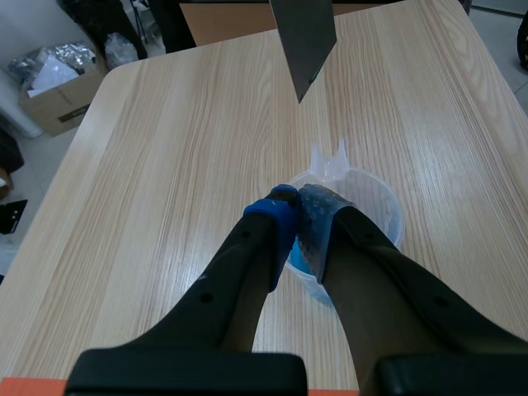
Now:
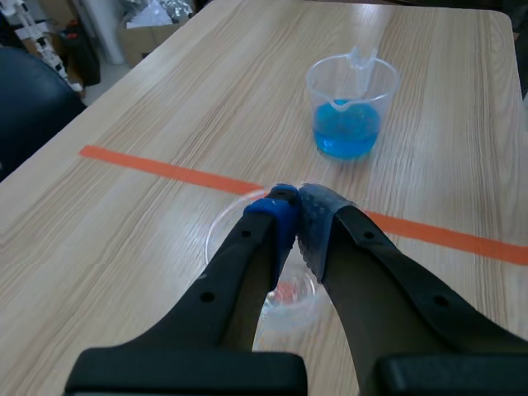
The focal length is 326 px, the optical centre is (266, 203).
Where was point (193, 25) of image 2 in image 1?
[93, 121]
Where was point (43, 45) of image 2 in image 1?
out of view
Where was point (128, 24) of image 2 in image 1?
[30, 92]
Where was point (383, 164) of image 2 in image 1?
hidden
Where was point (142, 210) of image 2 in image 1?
out of view
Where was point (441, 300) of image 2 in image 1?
on the gripper
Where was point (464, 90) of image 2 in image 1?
[455, 127]
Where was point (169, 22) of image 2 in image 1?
[75, 75]
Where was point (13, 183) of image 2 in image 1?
out of view
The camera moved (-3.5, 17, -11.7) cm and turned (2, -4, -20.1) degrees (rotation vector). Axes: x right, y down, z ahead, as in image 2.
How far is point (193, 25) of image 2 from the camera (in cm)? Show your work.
Same point in image 1: (93, 121)
Lens distortion: small
Without the rotation = (93, 121) rotated by (-2, 4, 20.1) degrees = (157, 87)
Shift in y = 87 - 25 = 62 px
Pixels from centre = 87 - 203 = -116 px
Depth = (focal length · move down - pixels from centre · move ahead) / shift = (326 · 17 - (-116) · (-11.7)) / 62 = (5542 - 1357.2) / 62 = 4184.8 / 62 = 67.5 cm
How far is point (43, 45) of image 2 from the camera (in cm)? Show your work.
Same point in image 1: out of view, so can't triangulate
Depth ≈ 163.2 cm
